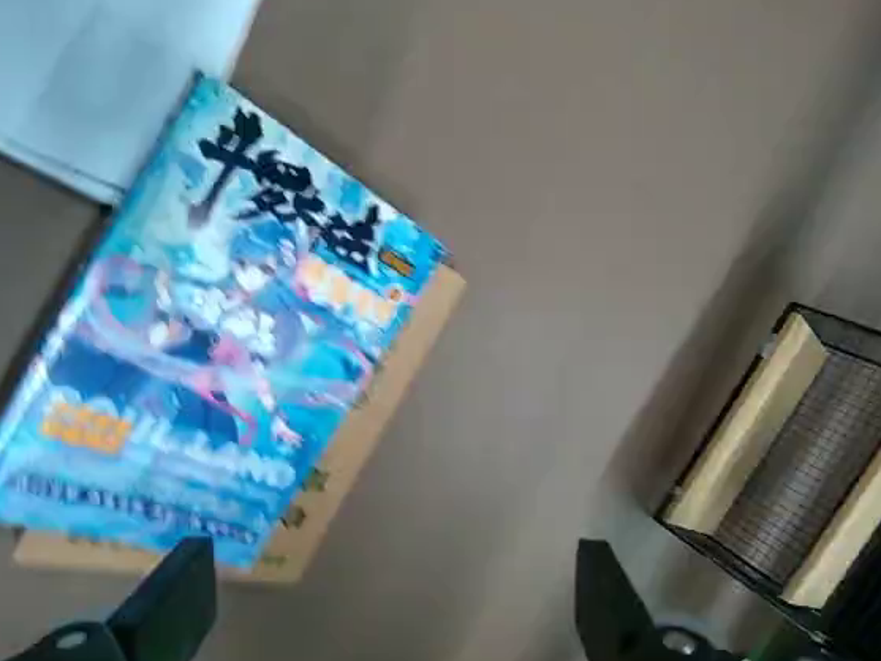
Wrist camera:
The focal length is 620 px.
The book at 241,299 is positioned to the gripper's left.
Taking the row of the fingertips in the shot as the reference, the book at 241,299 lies above it.
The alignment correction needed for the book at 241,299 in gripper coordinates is 3.3 in left and 2.2 in up.
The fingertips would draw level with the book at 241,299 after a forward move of 5.5 in.
